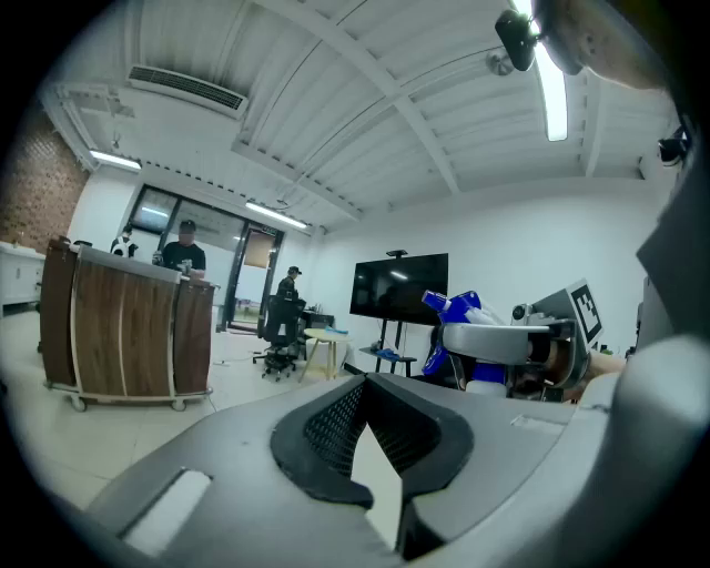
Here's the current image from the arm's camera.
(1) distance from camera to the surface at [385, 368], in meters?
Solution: Approximately 1.939 m.
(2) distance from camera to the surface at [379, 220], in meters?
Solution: Approximately 2.678 m.
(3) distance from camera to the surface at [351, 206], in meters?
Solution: Approximately 2.836 m.
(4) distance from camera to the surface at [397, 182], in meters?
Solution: Approximately 2.099 m.
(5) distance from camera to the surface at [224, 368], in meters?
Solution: Approximately 1.573 m.
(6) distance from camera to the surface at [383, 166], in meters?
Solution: Approximately 1.871 m.
